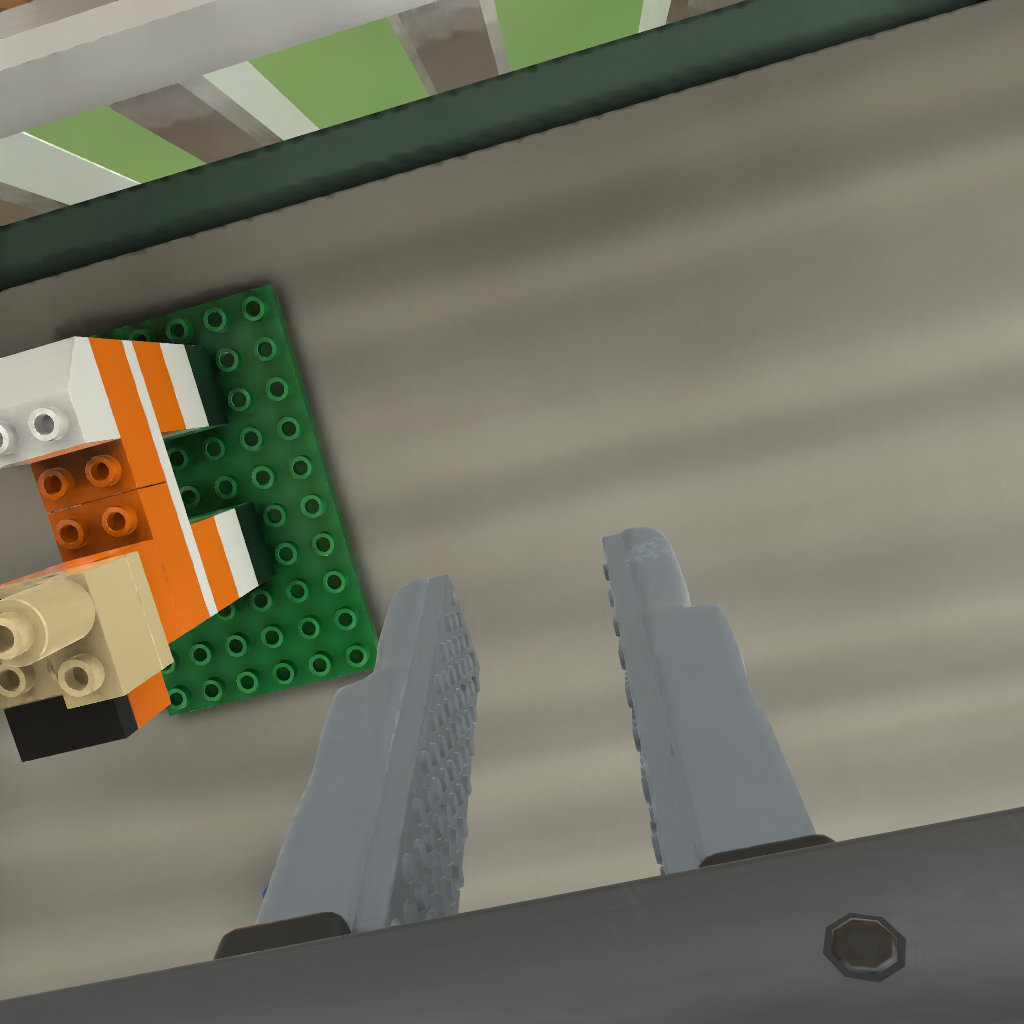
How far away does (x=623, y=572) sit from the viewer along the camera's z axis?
0.13 metres

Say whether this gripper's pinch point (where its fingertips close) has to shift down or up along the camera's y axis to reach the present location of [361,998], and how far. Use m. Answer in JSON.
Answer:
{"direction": "down", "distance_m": 0.017}

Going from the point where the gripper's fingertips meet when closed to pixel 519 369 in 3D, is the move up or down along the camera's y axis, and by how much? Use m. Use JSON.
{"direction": "up", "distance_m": 0.072}

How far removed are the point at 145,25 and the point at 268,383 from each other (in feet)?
0.41

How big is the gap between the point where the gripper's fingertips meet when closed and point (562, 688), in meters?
0.22

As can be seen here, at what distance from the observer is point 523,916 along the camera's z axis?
0.06 m

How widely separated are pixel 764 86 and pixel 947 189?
0.255 ft

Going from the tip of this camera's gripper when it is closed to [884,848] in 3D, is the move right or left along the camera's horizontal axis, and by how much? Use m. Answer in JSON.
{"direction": "right", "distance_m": 0.021}

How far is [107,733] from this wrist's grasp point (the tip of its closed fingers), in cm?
14.7

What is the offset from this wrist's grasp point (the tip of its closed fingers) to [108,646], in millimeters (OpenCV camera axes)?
(-102, 17, 59)

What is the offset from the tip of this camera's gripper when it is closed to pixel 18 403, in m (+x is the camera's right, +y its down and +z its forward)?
(-0.146, -0.047, 0.098)

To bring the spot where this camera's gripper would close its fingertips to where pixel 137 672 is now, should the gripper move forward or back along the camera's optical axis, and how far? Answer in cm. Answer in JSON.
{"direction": "forward", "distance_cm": 6.7}

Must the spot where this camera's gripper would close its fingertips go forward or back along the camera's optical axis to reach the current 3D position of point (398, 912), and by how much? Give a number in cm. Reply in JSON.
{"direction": "back", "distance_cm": 6.5}

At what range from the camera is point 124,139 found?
5.491 ft

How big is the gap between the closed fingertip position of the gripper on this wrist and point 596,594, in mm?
208

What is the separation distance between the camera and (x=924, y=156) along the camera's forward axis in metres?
0.32

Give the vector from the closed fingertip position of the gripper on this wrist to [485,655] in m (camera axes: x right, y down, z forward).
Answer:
(-0.016, 0.044, 0.212)

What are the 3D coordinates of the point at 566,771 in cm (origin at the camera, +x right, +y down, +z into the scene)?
(2.3, 11.0, 36.9)

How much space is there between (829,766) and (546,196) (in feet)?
0.84

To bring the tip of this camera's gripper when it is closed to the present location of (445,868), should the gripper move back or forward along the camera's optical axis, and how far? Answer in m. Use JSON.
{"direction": "back", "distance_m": 0.048}
